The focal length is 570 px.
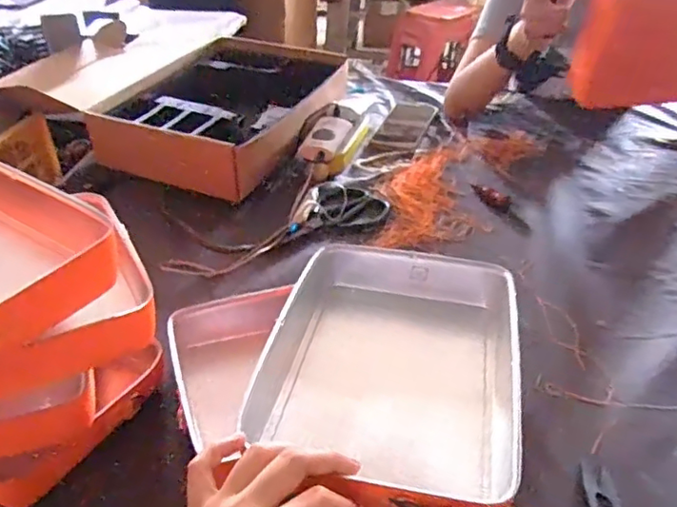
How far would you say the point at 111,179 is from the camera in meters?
0.783

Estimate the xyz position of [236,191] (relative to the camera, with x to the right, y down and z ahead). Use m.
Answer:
(-0.138, -0.081, 0.761)

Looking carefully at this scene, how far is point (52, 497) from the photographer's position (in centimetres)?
43.8

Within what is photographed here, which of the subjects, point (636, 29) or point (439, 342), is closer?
point (439, 342)

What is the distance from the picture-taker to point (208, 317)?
1.830 ft

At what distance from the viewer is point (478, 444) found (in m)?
0.424

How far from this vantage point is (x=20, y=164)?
76.1 centimetres

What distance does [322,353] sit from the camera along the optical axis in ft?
1.642

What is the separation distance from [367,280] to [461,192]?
0.325 m

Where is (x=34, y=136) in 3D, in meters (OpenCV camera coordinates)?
(-0.427, -0.163, 0.780)

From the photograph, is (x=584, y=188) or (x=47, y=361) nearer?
(x=47, y=361)

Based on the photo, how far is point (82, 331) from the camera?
14.77 inches

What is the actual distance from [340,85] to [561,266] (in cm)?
46.3

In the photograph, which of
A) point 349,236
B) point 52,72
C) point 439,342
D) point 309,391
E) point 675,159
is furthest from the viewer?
point 52,72

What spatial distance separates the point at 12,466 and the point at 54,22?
0.994 m

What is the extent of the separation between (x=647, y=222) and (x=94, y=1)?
191.3 centimetres

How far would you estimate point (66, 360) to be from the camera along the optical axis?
1.247ft

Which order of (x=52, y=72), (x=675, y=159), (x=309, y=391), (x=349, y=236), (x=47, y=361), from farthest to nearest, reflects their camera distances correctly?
1. (x=52, y=72)
2. (x=675, y=159)
3. (x=349, y=236)
4. (x=309, y=391)
5. (x=47, y=361)

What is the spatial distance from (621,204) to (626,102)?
5.52 inches

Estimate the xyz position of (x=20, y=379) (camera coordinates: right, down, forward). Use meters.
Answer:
(-0.217, 0.086, 0.368)

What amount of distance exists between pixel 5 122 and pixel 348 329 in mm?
568

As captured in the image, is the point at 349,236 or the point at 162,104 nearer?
the point at 349,236

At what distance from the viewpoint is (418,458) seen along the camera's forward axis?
41.7 cm
